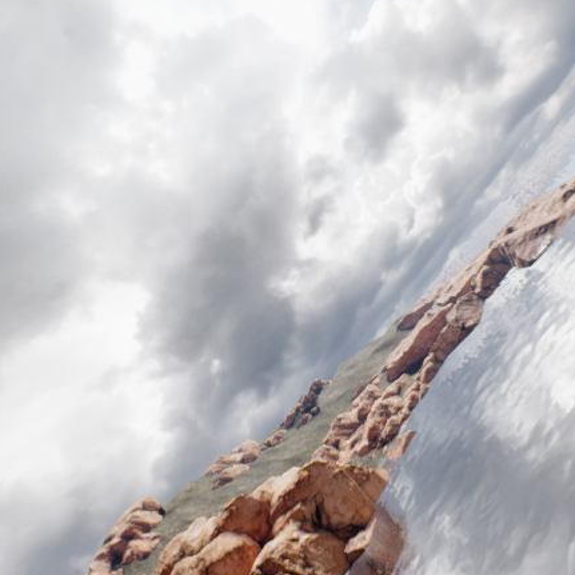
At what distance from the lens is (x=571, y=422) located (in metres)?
55.4

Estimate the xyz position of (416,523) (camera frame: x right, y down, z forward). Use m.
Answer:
(23.83, 42.67, 78.21)

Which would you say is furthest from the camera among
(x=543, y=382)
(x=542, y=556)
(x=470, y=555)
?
(x=543, y=382)

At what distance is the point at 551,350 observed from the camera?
76233mm

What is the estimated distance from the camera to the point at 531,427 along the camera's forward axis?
64033 mm

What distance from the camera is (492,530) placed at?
55338 mm

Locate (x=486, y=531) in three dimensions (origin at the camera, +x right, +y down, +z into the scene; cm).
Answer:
(2659, 3224, 5653)

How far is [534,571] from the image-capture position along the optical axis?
43.9 metres

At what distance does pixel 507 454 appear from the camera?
65.2 metres

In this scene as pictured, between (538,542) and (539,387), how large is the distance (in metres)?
30.9

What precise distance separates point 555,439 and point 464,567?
20.5 metres

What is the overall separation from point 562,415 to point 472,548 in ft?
71.7

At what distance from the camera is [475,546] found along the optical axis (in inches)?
2225

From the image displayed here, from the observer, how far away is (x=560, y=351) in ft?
238

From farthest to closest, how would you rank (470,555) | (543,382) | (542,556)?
(543,382) → (470,555) → (542,556)

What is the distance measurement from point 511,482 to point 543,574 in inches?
690

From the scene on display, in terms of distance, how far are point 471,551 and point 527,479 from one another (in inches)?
474

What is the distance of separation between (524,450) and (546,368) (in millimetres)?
18574

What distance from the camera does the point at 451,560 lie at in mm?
59498

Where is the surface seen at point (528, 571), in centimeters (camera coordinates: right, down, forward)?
(2549, 2969, 4457)

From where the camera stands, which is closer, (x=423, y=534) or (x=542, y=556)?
(x=542, y=556)

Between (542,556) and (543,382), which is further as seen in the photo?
(543,382)
